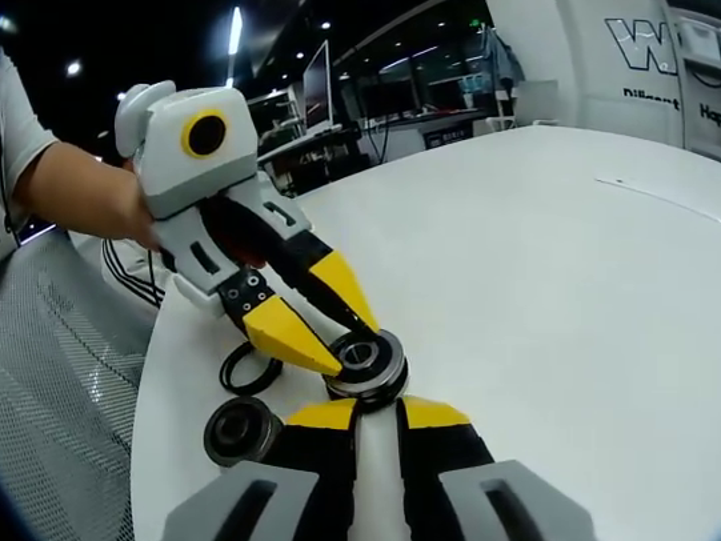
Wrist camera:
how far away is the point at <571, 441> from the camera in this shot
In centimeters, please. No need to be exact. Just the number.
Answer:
7
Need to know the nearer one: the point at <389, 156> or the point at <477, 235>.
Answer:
point at <477, 235>
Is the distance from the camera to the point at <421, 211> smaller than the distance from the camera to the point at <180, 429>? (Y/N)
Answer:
N.
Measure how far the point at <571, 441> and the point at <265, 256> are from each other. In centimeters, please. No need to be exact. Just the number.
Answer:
19
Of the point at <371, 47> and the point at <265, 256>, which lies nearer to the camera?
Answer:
point at <265, 256>
